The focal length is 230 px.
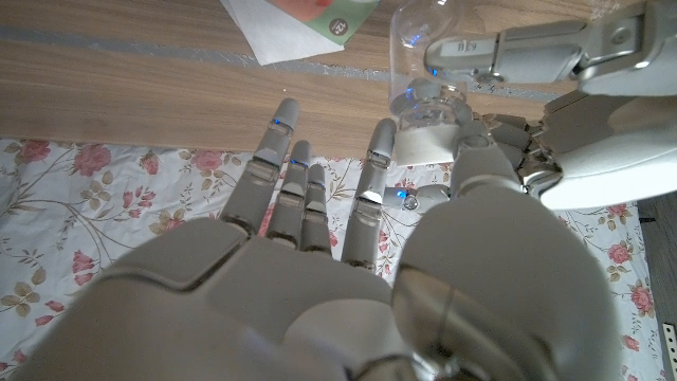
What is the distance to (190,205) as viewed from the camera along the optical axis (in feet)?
1.612

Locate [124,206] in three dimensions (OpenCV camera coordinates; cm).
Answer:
(-42.7, 1.5, 45.9)

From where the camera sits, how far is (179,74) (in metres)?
0.303

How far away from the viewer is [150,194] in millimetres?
477

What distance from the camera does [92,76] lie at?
0.984 ft

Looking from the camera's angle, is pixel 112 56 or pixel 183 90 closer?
pixel 112 56

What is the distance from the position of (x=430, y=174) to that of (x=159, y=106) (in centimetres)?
58.1

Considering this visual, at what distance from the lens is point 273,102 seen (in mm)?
361

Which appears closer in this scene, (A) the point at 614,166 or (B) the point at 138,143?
(A) the point at 614,166

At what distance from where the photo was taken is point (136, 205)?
46.6 centimetres

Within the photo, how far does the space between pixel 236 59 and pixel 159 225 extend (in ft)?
1.203

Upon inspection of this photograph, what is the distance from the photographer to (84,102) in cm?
34.3

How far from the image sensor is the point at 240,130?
0.435 m

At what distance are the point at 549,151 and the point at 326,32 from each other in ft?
0.510

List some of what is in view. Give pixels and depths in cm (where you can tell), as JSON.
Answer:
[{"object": "small yellow-green box", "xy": [308, 20], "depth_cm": 14.0}, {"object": "white cap", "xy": [428, 142]}, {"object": "clear medicine bottle", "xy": [421, 32]}]

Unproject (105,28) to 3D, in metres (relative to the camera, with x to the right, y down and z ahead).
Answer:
(-0.244, -0.162, 0.241)

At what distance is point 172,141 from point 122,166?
0.119 meters
